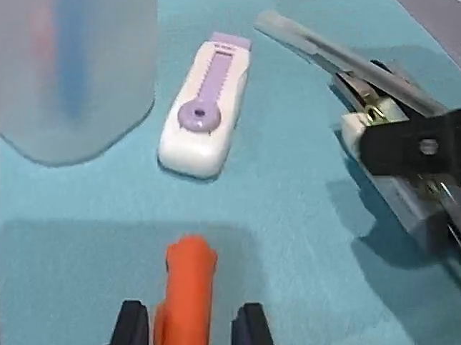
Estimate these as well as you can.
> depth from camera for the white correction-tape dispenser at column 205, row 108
Approximately 156 millimeters.
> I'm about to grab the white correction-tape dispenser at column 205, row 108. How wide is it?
It's about 24 millimeters across.
